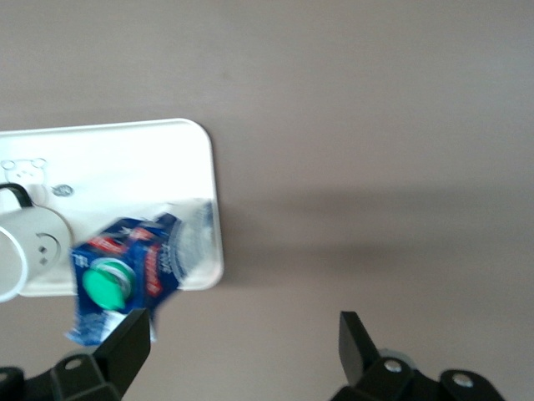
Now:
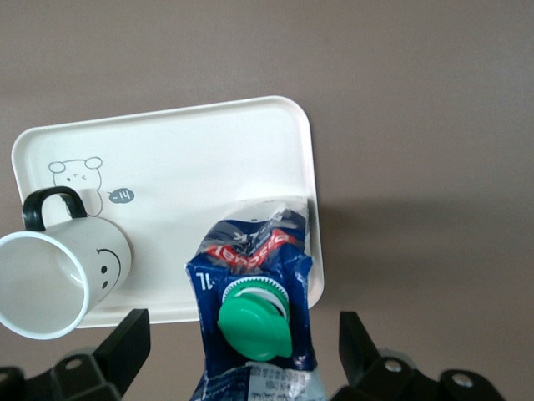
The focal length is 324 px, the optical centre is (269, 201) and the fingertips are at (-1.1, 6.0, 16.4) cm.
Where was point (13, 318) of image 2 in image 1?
out of view
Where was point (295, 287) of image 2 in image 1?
[135, 267]
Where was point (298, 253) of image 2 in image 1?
[141, 245]
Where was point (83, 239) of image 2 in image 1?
[25, 226]
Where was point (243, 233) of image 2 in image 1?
[129, 228]
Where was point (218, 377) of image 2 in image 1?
[84, 318]
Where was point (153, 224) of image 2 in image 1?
[88, 214]
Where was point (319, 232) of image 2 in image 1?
[220, 228]
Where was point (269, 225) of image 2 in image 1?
[140, 225]
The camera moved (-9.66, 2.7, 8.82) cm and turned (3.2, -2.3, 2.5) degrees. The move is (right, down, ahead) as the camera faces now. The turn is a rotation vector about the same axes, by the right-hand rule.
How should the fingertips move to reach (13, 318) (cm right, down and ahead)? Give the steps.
In image 1: out of view, so can't triangulate
Depth by eye: about 27.7 cm
Right of the camera: about -22.1 cm
Down from the camera: about 10.1 cm
From the fingertips = (right, down, depth) - fingertips = (-22.1, 10.1, 27.7) - (-1.1, 6.0, 16.4) = (-21.0, 4.1, 11.3) cm
Between the fingers? no
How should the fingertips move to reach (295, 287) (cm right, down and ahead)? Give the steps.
In image 1: (135, 267)
Lens distortion: small
Corrected for the turn = (135, 267) rotated by (-3.2, 2.3, -2.5) degrees = (152, 290)
Disparity in x = 152 - 295 = -143 px
Pixels from centre = 152 - 269 = -117 px
Depth = (focal length * move right - pixels from centre * move ahead) / disparity = (324 * (-9.66) - (-117) * 8.82) / (-143) = (-3129.84 - (-1031.94)) / (-143) = -2097.9 / (-143) = 14.7 cm
Right of the camera = (x - centre x) * depth / focal length = (295 - 269) * 14.7 / 324 = 1.2 cm
Down from the camera = (y - centre y) * depth / focal length = (287 - 201) * 14.7 / 324 = 3.9 cm
From the fingertips = (right, down, depth) - fingertips = (1.2, 3.9, 14.7) - (-1.1, 6.0, 16.4) = (2.3, -2.1, -1.7) cm
Between the fingers? no
